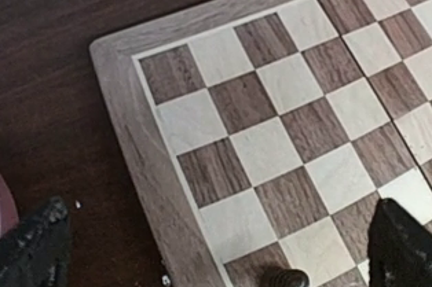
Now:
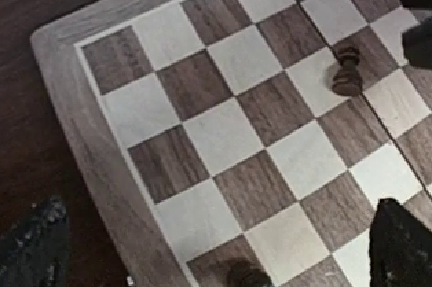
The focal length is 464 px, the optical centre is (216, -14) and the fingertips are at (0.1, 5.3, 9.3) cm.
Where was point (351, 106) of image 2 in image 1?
[383, 132]
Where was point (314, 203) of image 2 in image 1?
[344, 218]
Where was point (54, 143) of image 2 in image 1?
[103, 147]
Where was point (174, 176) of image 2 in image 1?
[218, 184]
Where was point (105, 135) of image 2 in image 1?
[156, 141]
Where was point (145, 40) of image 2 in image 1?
[199, 58]
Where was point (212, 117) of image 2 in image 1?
[257, 133]
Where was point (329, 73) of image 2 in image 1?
[365, 101]
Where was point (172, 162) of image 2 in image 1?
[217, 171]
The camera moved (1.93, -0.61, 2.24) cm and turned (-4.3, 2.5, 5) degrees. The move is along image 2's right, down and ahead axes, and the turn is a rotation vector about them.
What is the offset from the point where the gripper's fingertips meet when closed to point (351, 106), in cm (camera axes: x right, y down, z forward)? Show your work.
In image 1: (383, 132)
Lens distortion: too large to triangulate
Depth by eye ≈ 22.6 cm
Right of the camera ≈ 7.0 cm
Down from the camera ≈ 6.2 cm
Offset = (right, down, depth) - fingertips = (7.0, 6.2, 22.6) - (0.1, 5.3, 9.3) = (6.9, 0.9, 13.3) cm
Would closing now pinch that exact spot? no
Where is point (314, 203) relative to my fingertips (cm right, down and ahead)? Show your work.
In image 1: (344, 218)
Lens distortion: too large to triangulate
Depth by eye ≈ 19.9 cm
Right of the camera ≈ 4.6 cm
Down from the camera ≈ 10.3 cm
Offset = (right, down, depth) - fingertips = (4.6, 10.3, 19.9) - (0.1, 5.3, 9.3) = (4.5, 5.0, 10.6) cm
Would closing now pinch that exact spot? no
